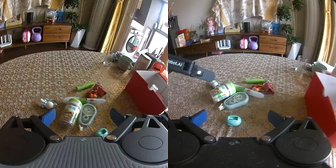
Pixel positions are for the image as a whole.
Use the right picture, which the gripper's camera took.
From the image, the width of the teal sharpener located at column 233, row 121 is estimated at 4.0 cm.
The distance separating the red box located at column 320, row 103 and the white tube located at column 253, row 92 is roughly 20.4 cm.
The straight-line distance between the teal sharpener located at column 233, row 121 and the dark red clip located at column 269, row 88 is 15.8 cm.
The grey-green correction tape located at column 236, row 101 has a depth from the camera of 28.6 cm.
